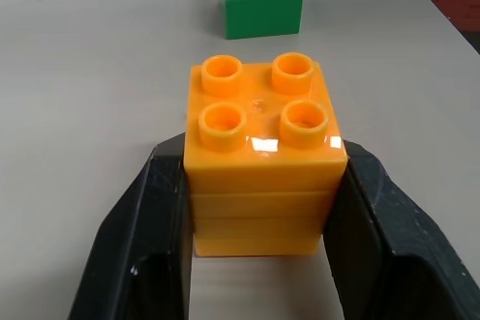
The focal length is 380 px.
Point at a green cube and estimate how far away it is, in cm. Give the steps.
Location: (265, 14)
Edges: (226, 19), (300, 12)
Size in the image = √((300 − 226)² + (19 − 12)²) = 74 px
Physical size ≈ 3.0 cm
Depth = focal length × physical size / size in the image = 380 × 3.0 / 74 = 15.4 cm
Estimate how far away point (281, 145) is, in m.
0.074
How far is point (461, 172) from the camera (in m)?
0.106
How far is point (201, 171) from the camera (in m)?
0.073
